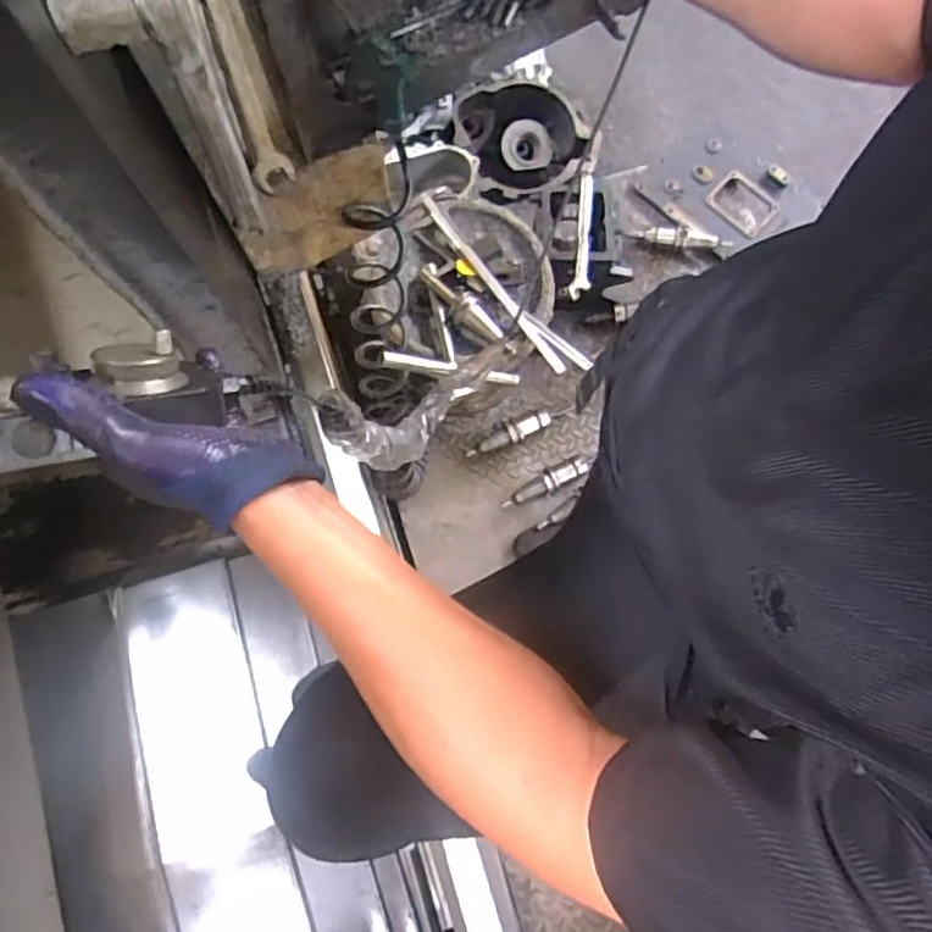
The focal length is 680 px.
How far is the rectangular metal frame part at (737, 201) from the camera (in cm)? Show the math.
Edges: (717, 183), (768, 226)
Actual size ≈ 15.1 cm
Size in pixels = √((768 - 717)² + (226 - 183)²) = 67 px
Depth = focal length × actual size / size in pixels = 680 × 15.1 / 67 = 153.3 cm
